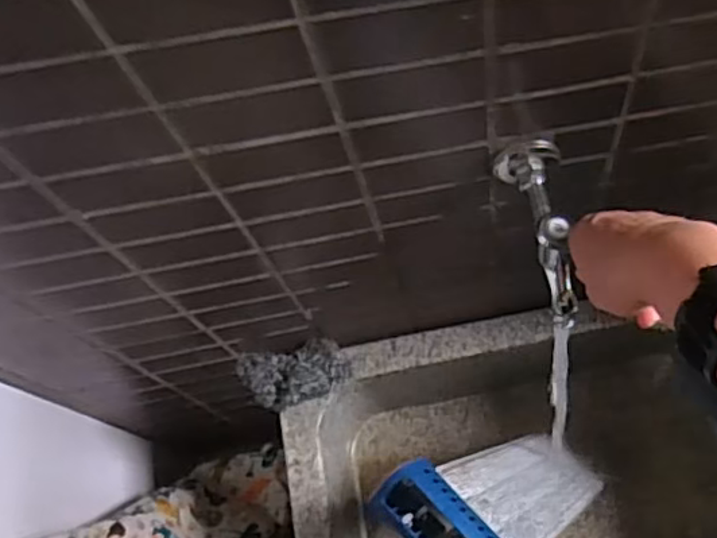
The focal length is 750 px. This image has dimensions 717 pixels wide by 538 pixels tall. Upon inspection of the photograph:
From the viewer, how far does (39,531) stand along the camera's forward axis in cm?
85.7

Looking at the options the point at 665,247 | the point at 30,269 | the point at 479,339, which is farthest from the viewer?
the point at 479,339

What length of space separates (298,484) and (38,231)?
399mm

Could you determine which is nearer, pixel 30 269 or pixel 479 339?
pixel 30 269

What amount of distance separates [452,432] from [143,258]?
53.2cm

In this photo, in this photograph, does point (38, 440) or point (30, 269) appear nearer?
point (30, 269)

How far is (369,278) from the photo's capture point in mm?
751

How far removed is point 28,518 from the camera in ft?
2.793

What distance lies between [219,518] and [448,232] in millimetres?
560

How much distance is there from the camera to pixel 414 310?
850 millimetres

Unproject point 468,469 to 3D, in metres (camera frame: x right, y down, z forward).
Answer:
(0.097, 0.176, 0.639)

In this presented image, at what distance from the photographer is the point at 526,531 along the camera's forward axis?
610 millimetres

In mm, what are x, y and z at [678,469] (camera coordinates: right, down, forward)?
(433, 271, 934)

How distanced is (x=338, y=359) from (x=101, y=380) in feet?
0.932

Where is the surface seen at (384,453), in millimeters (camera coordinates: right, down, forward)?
(41, 260, 1047)

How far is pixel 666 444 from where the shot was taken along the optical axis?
0.941 metres

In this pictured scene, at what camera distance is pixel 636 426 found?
3.135ft

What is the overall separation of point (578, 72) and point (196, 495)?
2.549 ft

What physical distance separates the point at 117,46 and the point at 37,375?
52.9cm

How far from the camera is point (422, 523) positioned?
567 mm

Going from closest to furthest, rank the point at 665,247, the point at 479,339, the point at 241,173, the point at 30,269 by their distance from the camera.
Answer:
the point at 665,247 < the point at 241,173 < the point at 30,269 < the point at 479,339

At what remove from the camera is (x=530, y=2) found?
1.845ft
